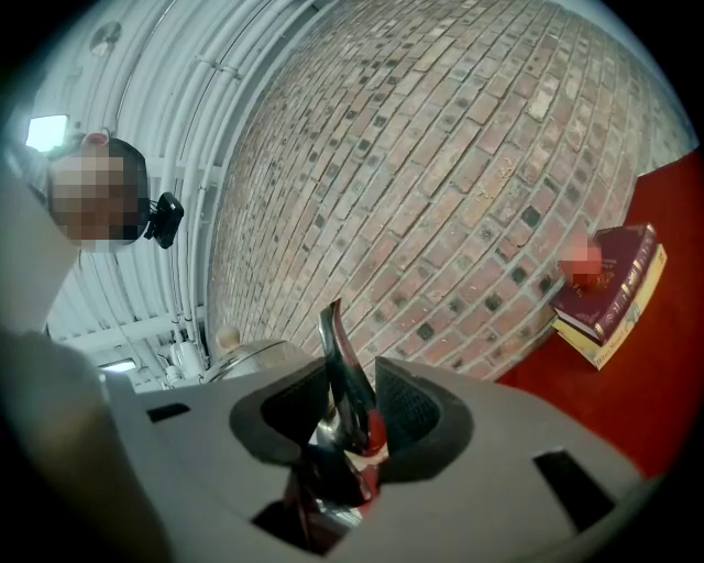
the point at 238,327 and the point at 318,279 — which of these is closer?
the point at 318,279

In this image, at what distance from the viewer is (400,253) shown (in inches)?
16.20

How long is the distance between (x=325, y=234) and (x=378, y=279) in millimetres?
230

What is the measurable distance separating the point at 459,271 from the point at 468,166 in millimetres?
246

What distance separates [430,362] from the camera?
15.87 inches

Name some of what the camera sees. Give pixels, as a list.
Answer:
- thin dark spout [342,373]

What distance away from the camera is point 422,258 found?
15.16 inches

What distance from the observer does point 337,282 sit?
528 millimetres

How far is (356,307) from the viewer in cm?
50.3

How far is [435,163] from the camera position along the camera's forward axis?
0.329 meters

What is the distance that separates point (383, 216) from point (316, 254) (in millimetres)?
260

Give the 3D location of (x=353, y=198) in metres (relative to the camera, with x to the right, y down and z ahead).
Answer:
(0.006, -0.233, 0.456)

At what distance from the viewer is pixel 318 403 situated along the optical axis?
94 millimetres

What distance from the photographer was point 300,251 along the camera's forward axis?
59.5cm

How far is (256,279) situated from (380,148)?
0.791m

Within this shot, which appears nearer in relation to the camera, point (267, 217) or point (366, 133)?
point (366, 133)

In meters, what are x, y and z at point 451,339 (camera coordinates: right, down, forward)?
(0.252, 0.153, 0.369)

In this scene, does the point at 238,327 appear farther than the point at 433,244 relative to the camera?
Yes
